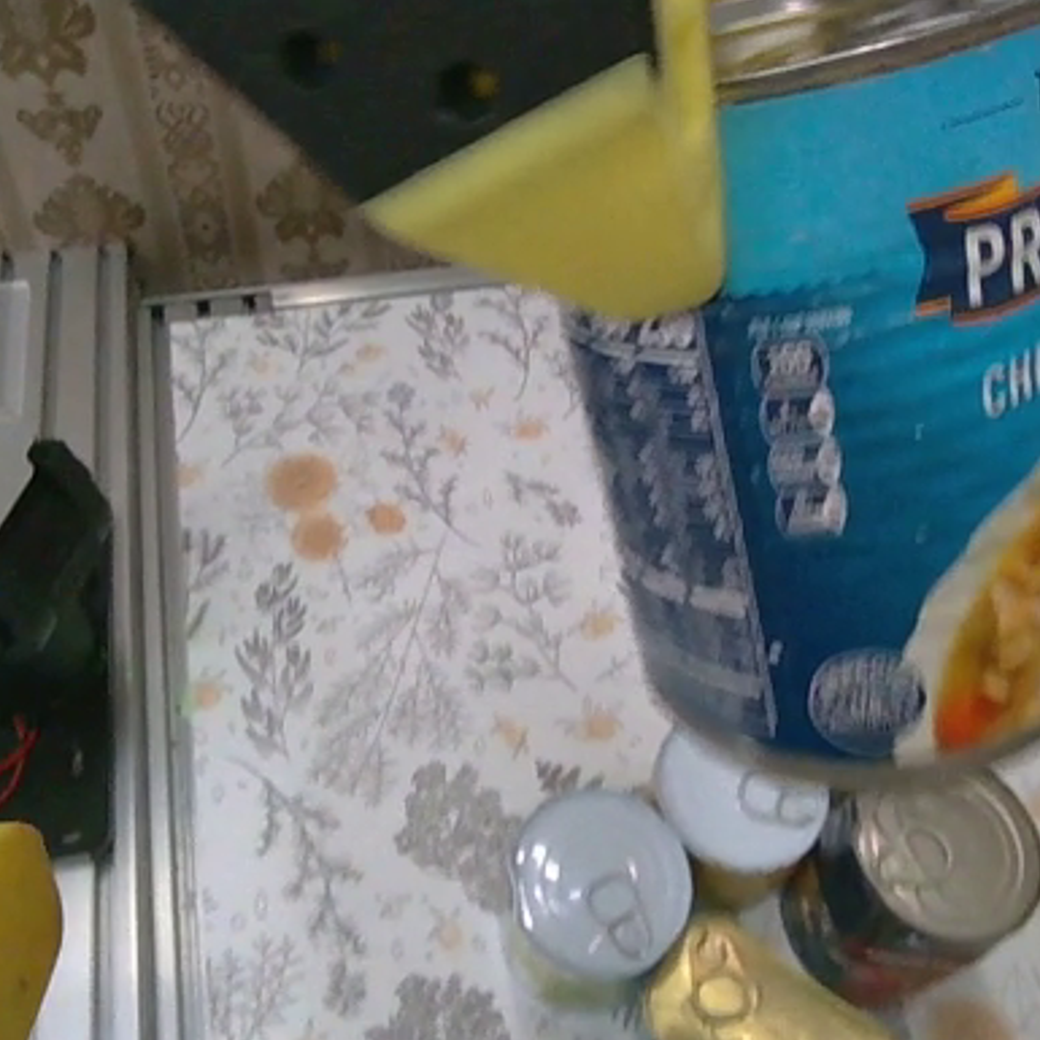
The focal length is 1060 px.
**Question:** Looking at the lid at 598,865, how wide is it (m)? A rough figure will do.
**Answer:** Approximately 0.07 metres

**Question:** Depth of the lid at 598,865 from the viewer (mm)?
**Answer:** Approximately 423 millimetres

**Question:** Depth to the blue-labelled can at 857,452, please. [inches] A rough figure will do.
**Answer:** Approximately 5 inches

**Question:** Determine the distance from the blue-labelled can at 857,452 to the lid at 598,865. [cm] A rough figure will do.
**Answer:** Approximately 33 centimetres

